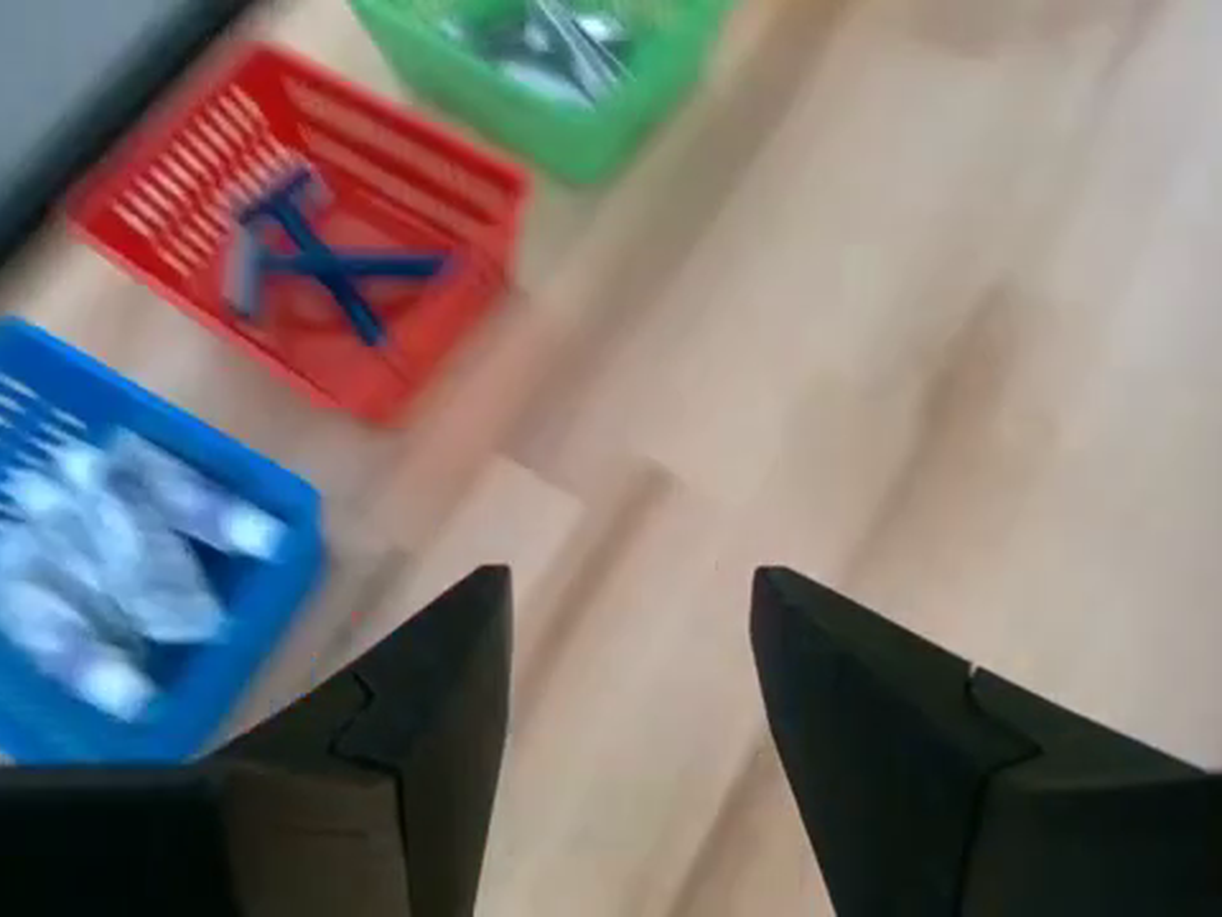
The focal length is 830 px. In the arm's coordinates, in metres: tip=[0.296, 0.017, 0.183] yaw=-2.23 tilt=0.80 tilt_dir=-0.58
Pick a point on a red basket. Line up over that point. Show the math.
Red basket: pixel (263, 113)
Spot straight below the gripper: (640, 759)
Offset right in the image ≈ -0.149 m
Offset up in the image ≈ 0.260 m
Image right, in the arm's axes = (cos(yaw), sin(yaw)) = (cos(-2.23), sin(-2.23)) = (-0.612, -0.790)
Image up, in the arm's axes = (-sin(yaw), cos(yaw)) = (0.790, -0.612)
Move = offset right × image right + offset up × image up = -0.149 × (-0.612, -0.790) + 0.260 × (0.790, -0.612) = (0.297, -0.041) m
Goal = tip + move = (0.296, 0.017) + (0.297, -0.041) = (0.593, -0.024) m
Length of the move = √(0.297² + (-0.041)²) = 0.300 m
Lined up already (within 0.02 m)? 0.300 ≥ 0.02, so no
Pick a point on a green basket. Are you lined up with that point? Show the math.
Green basket: pixel (581, 141)
Spot straight below the gripper: (640, 759)
Offset right in the image ≈ -0.013 m
Offset up in the image ≈ 0.227 m
Image right, in the arm's axes = (cos(yaw), sin(yaw)) = (cos(-2.23), sin(-2.23)) = (-0.612, -0.790)
Image up, in the arm's axes = (-sin(yaw), cos(yaw)) = (0.790, -0.612)
Move = offset right × image right + offset up × image up = -0.013 × (-0.612, -0.790) + 0.227 × (0.790, -0.612) = (0.187, -0.129) m
Goal = tip + move = (0.296, 0.017) + (0.187, -0.129) = (0.483, -0.112) m
Length of the move = √(0.187² + (-0.129)²) = 0.227 m
Lined up (within 0.02 m)? 0.227 ≥ 0.02, so no
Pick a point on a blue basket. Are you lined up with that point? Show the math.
Blue basket: pixel (31, 396)
Spot straight below the gripper: (640, 759)
Offset right in the image ≈ -0.230 m
Offset up in the image ≈ 0.132 m
Image right, in the arm's axes = (cos(yaw), sin(yaw)) = (cos(-2.23), sin(-2.23)) = (-0.612, -0.790)
Image up, in the arm's axes = (-sin(yaw), cos(yaw)) = (0.790, -0.612)
Move = offset right × image right + offset up × image up = -0.230 × (-0.612, -0.790) + 0.132 × (0.790, -0.612) = (0.245, 0.101) m
Goal = tip + move = (0.296, 0.017) + (0.245, 0.101) = (0.541, 0.118) m
Length of the move = √(0.245² + 0.101²) = 0.265 m
Lined up (within 0.02 m)? 0.265 ≥ 0.02, so no
